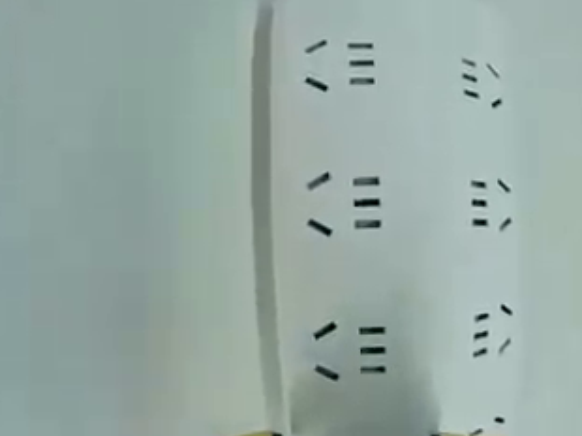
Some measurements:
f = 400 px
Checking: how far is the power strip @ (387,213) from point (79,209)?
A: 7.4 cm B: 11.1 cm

B

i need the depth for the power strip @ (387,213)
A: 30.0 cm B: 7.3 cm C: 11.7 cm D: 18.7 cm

C

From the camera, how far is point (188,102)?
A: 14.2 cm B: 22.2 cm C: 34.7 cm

A

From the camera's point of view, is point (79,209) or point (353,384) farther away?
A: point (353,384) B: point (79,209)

B

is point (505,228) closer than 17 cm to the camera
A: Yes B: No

A

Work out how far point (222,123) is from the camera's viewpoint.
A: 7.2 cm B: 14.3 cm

B

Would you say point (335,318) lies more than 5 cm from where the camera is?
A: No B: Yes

B

